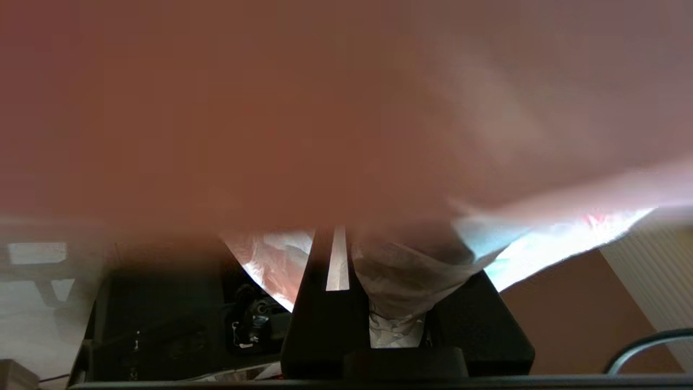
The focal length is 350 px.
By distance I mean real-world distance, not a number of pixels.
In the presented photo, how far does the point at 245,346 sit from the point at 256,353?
0.01 m

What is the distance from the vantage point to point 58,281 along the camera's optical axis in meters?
0.57

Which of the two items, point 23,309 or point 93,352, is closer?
point 93,352

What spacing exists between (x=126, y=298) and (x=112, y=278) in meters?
0.07

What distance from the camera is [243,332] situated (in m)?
0.41

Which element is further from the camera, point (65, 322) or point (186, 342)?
point (65, 322)

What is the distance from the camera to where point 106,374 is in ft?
1.33

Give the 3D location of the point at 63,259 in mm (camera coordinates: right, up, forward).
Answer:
(-432, -91, 535)

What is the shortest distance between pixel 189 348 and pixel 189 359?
1.3 centimetres

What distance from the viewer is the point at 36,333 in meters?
0.69

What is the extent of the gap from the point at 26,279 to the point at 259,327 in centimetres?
42.6

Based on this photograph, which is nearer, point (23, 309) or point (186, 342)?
point (186, 342)

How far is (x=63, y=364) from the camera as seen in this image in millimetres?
823

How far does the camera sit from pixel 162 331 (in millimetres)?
421

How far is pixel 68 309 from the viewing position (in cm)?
64.8

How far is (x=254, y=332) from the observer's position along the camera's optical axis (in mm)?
410

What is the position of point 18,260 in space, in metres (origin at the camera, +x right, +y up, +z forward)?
(-0.479, -0.088, 0.514)

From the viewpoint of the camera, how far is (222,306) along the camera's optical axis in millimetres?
429

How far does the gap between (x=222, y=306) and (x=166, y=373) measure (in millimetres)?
88

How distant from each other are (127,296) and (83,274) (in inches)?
6.26

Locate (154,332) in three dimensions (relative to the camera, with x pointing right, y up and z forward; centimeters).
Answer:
(-23.1, -16.0, 42.3)
